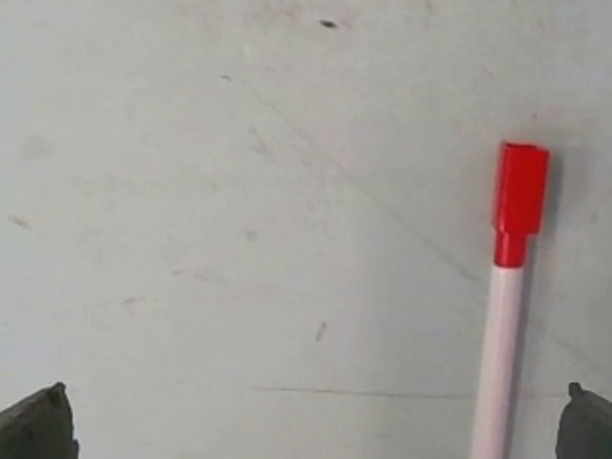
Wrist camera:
The distance between the lens and the spot at column 291, row 4 is 23.7 centimetres.
The distance between the lens and the spot at column 8, row 177 is 25.2 centimetres.
The distance between the lens and the spot at column 489, row 383 is 24.7 centimetres.
